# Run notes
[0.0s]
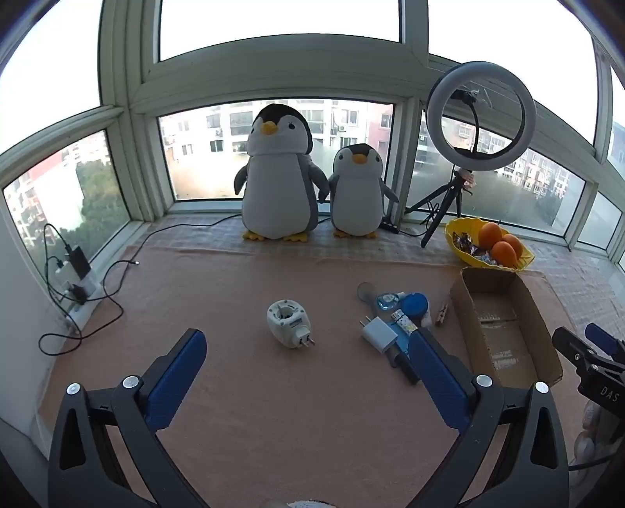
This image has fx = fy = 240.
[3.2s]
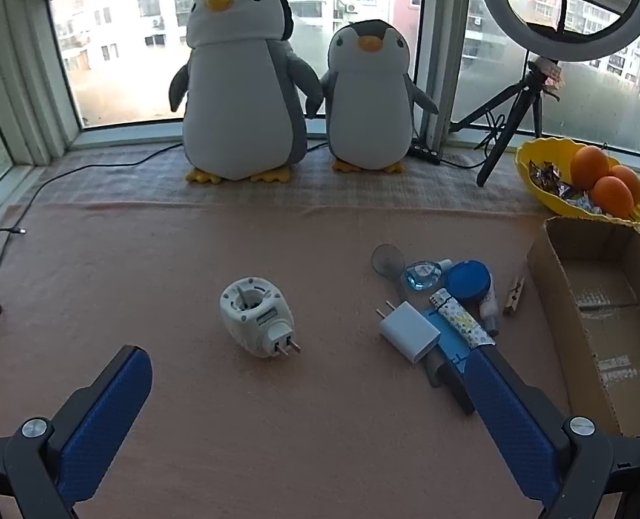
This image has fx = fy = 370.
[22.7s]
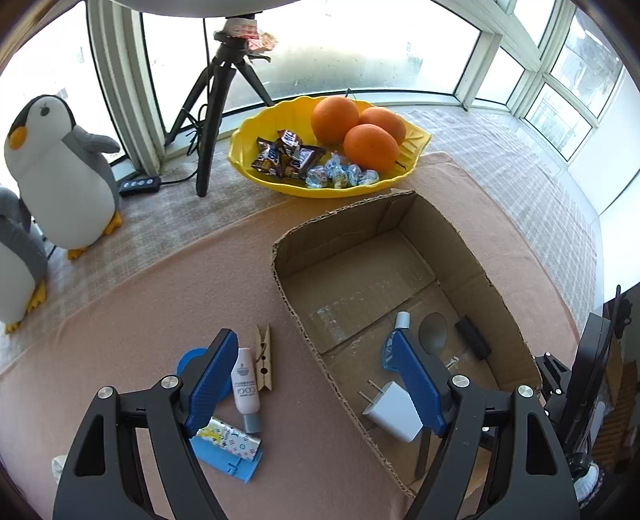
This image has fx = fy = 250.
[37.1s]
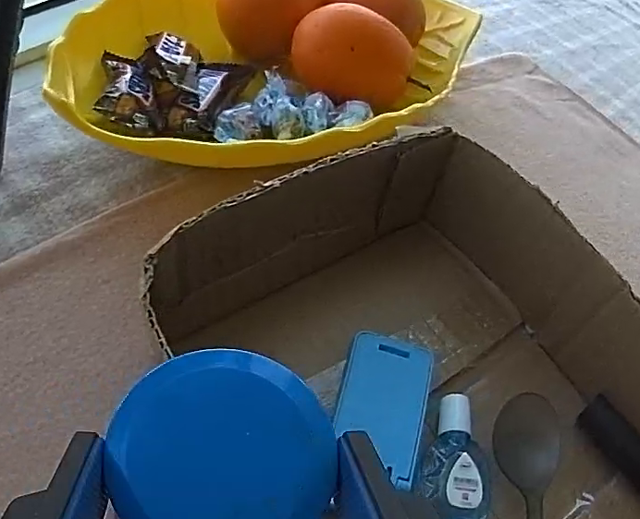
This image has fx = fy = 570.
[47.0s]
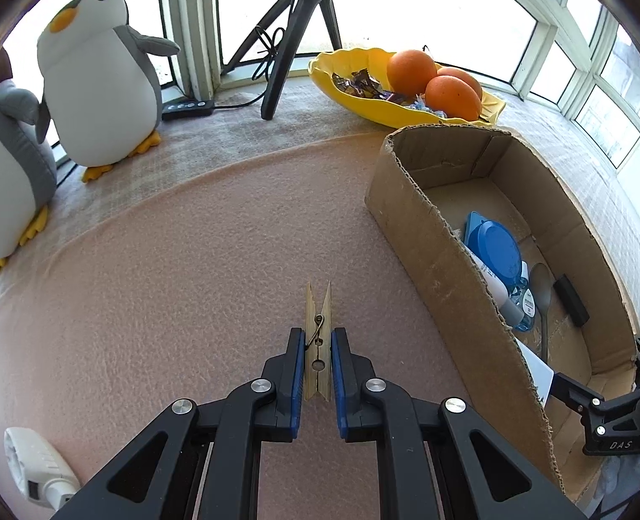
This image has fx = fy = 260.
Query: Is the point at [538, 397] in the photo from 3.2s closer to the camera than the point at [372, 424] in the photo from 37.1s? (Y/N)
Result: Y
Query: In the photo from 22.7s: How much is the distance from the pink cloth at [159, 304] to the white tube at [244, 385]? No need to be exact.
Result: About 0.12 m
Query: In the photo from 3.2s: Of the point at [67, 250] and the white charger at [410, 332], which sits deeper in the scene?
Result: The point at [67, 250]
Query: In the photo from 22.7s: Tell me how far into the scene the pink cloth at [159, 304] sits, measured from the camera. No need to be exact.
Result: About 0.21 m
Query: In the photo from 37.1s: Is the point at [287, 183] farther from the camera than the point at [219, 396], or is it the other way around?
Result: The point at [287, 183]
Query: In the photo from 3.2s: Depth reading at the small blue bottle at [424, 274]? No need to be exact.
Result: About 0.37 m
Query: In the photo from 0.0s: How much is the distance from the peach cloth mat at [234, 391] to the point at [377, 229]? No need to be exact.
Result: About 0.49 m
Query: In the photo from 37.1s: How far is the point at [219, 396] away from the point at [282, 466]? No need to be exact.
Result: About 0.02 m
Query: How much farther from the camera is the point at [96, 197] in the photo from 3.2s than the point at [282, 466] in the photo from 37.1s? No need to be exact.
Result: 0.38 m
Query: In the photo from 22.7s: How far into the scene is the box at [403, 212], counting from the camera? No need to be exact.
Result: About 0.25 m
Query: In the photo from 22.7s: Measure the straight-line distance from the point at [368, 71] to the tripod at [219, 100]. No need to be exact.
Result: About 0.36 m
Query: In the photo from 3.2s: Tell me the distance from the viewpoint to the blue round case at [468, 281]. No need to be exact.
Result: About 0.36 m
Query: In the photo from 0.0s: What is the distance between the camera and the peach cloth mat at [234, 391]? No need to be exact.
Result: About 0.28 m
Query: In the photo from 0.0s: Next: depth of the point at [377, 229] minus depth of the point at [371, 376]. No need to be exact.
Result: About 0.29 m
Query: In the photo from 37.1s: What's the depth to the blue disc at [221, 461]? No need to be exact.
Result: About 0.10 m
